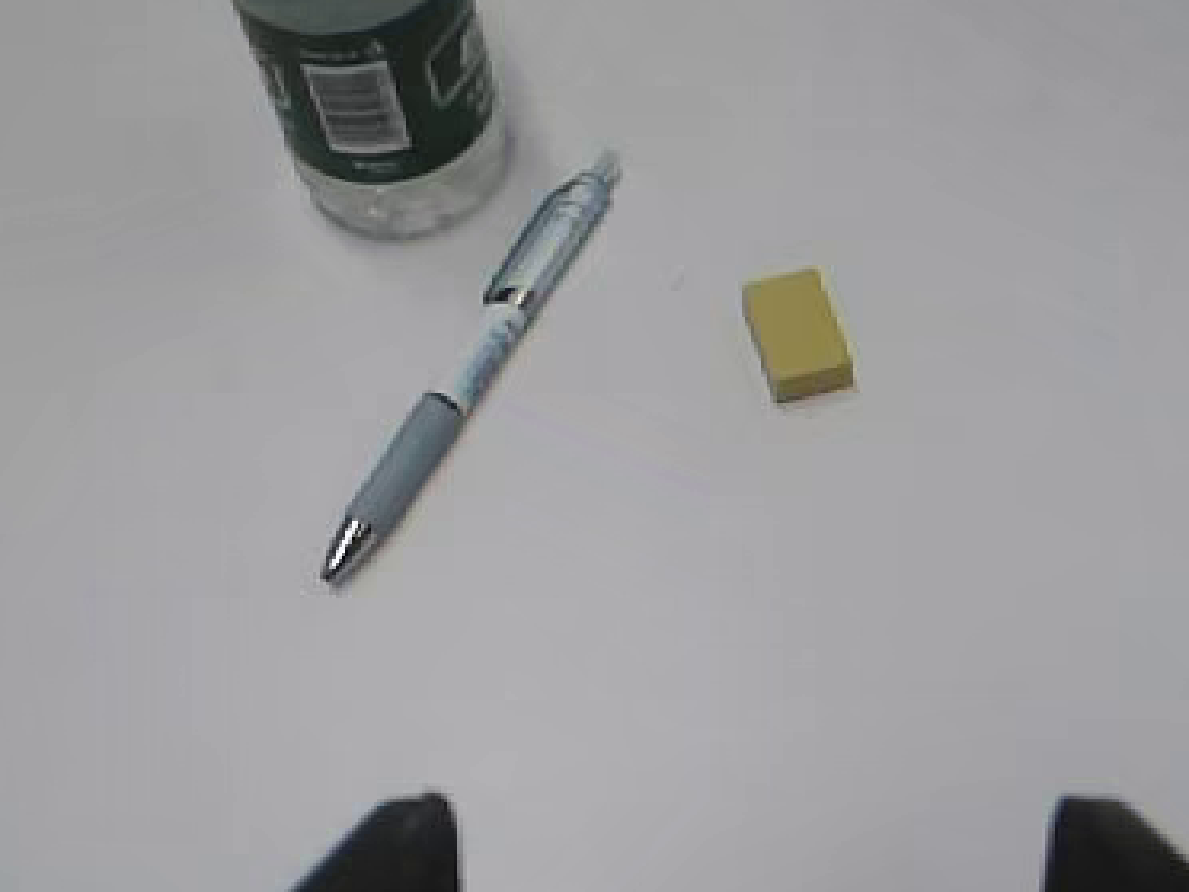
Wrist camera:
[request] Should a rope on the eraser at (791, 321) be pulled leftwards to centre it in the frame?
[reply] Yes.
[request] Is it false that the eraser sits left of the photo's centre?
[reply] Yes.
